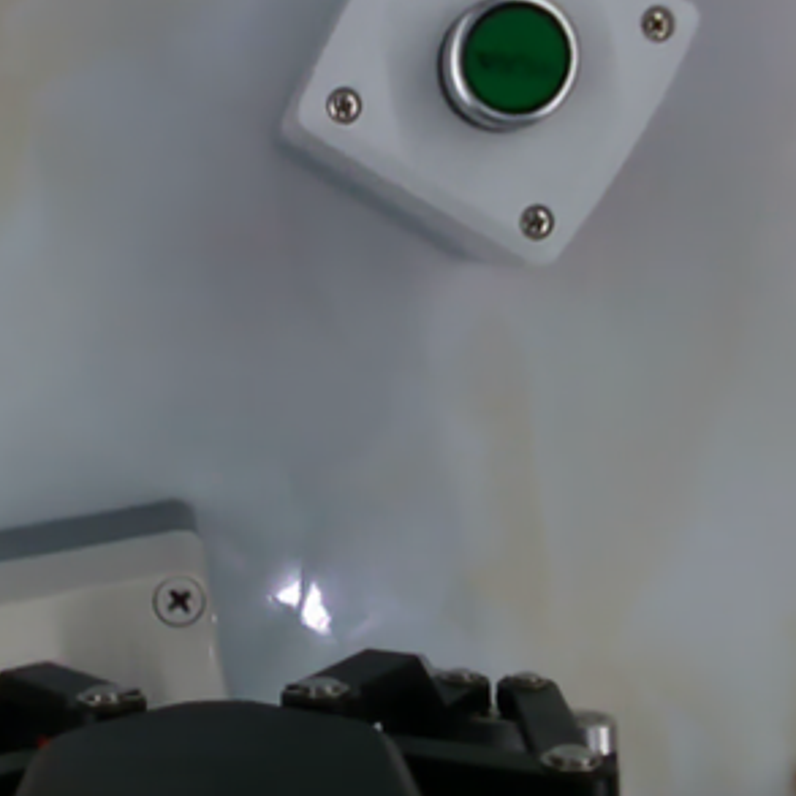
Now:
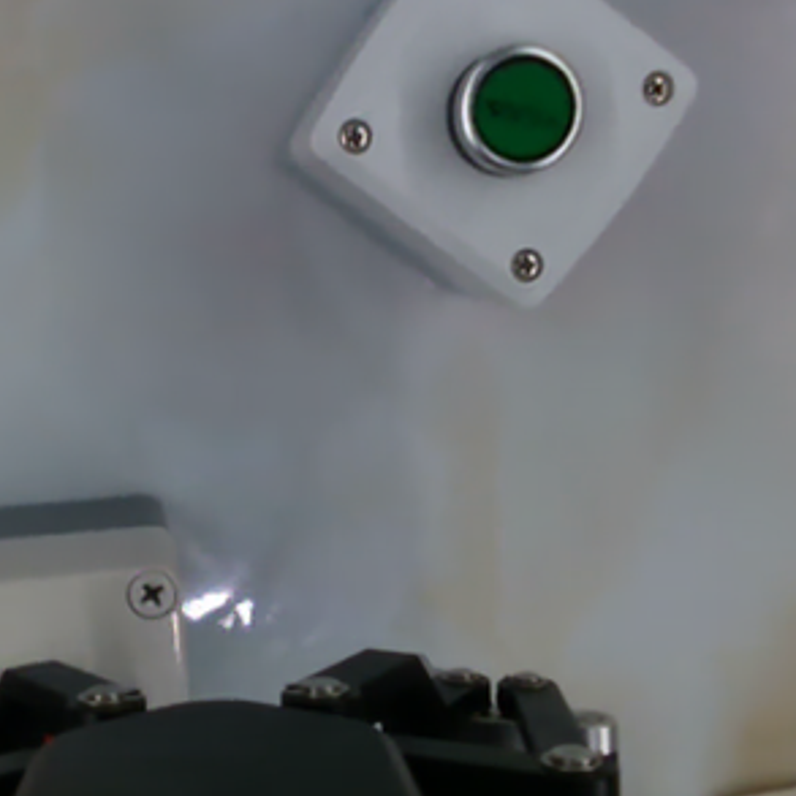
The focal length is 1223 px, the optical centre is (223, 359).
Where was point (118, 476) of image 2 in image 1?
[141, 483]
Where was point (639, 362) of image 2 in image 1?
[673, 317]
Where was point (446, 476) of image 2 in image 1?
[481, 454]
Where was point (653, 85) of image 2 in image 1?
[652, 21]
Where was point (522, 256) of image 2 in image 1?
[532, 213]
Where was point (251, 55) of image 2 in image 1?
[237, 38]
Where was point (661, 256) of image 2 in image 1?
[686, 205]
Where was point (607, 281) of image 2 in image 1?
[631, 235]
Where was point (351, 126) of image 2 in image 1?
[340, 95]
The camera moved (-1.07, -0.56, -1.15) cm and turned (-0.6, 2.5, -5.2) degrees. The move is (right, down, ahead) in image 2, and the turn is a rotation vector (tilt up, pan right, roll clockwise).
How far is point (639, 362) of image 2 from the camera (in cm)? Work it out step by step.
Same point in image 1: (673, 317)
Lens distortion: small
Without the rotation = (673, 317) rotated by (0.6, -2.5, 5.2) degrees = (616, 343)
Shift in x = 616 - 639 = -23 px
Pixels from centre = 616 - 223 = 393 px
Depth = (focal length · move right - pixels from centre · move ahead) / shift = (1223 · (-1.07) - 393 · (-1.15)) / (-23) = (-1308.61 - (-451.95)) / (-23) = -856.66 / (-23) = 37.2 cm
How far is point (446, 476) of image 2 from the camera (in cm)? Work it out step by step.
Same point in image 1: (481, 454)
Lens distortion: small
Without the rotation = (481, 454) rotated by (0.6, -2.5, 5.2) degrees = (417, 461)
Shift in x = 417 - 446 = -29 px
Pixels from centre = 417 - 223 = 194 px
Depth = (focal length · move right - pixels from centre · move ahead) / shift = (1223 · (-1.07) - 194 · (-1.15)) / (-29) = (-1308.61 - (-223.1)) / (-29) = -1085.51 / (-29) = 37.4 cm
